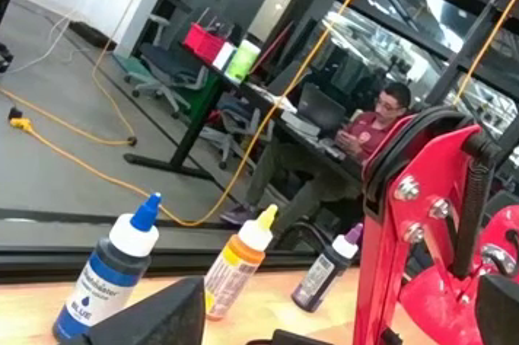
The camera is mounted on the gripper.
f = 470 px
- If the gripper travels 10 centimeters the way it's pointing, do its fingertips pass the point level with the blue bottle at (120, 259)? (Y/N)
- N
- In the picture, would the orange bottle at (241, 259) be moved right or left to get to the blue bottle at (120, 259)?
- left
